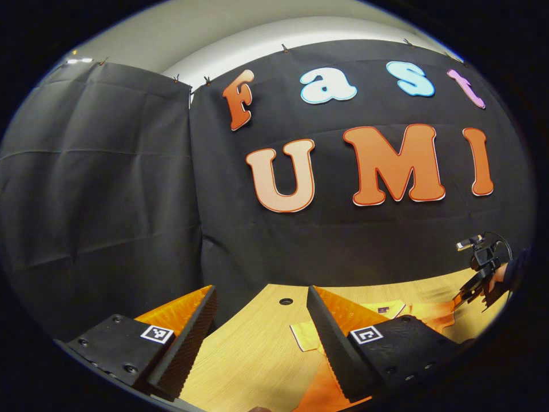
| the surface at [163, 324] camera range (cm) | 7.0 |
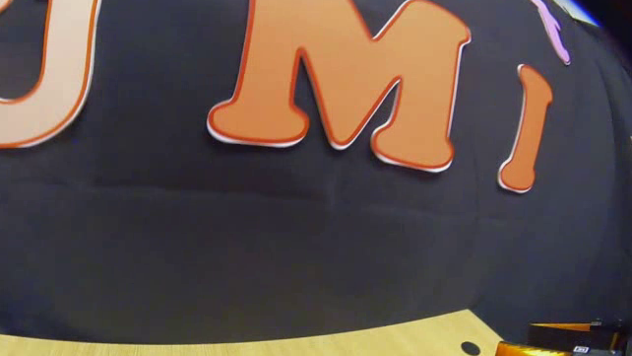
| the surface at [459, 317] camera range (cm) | 71.8 |
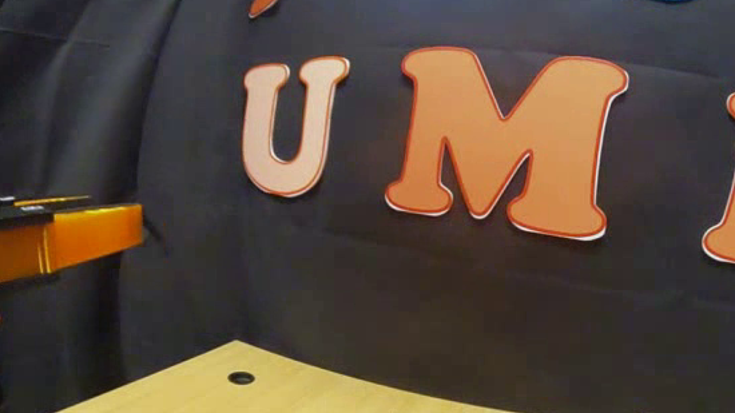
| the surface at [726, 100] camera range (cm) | 46.5 |
